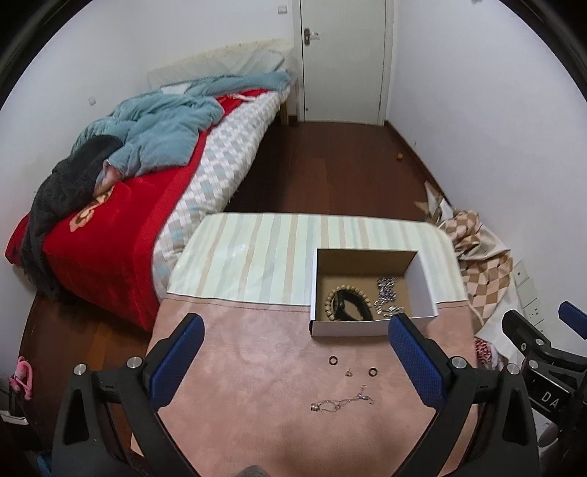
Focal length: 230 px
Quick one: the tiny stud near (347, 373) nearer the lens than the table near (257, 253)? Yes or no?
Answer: yes
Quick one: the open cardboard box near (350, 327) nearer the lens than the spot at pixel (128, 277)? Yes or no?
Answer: yes
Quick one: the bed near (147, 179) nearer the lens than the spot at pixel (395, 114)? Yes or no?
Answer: yes
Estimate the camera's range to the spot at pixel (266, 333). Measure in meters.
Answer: Somewhere near 0.332 meters.
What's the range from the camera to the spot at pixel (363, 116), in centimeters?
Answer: Approximately 199.0 centimeters.
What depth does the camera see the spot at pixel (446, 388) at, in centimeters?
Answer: Roughly 5.4 centimeters from the viewpoint.
